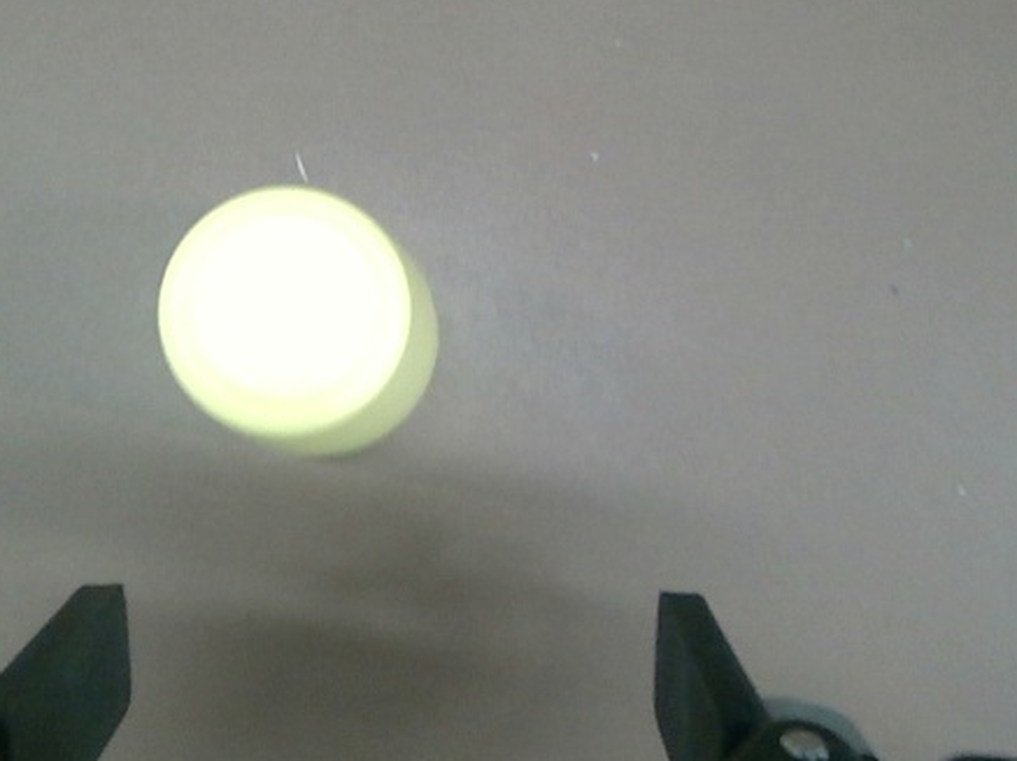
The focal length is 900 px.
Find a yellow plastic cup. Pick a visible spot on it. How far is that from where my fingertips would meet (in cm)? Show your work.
Where the fingertips would meet: pixel (400, 615), depth ≈ 16.4 cm
Yellow plastic cup: pixel (296, 313), depth ≈ 20.1 cm
Ahead = object depth - fingertip depth = 20.1 - 16.4 = 3.7 cm
Right of the fingertips ≈ -2.5 cm
Down from the fingertips ≈ -5.4 cm
Distance = √(ahead² + right² + down²) = √(3.7² + (-2.5)² + (-5.4)²) = 7.0 cm
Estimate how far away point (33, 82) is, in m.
0.29
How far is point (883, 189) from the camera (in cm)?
30.4
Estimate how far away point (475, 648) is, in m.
0.28
